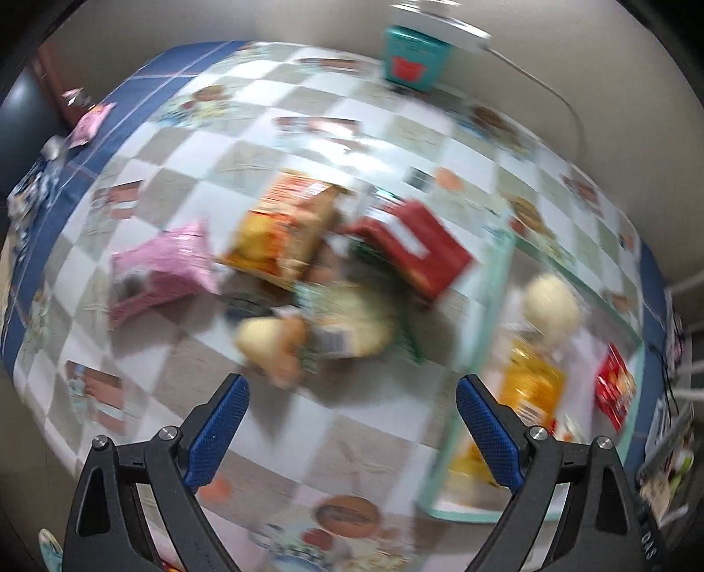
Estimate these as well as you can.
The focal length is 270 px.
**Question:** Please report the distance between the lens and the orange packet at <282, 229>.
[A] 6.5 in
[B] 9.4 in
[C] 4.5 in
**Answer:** A

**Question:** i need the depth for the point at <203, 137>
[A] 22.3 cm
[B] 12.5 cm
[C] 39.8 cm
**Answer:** A

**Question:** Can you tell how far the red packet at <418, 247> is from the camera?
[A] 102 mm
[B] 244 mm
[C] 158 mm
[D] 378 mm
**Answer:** C

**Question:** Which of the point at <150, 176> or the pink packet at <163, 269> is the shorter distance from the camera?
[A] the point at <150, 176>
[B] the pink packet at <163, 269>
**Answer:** B

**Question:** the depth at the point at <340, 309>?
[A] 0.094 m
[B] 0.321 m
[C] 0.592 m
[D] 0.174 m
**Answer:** D

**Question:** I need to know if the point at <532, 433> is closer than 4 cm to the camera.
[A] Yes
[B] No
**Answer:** B

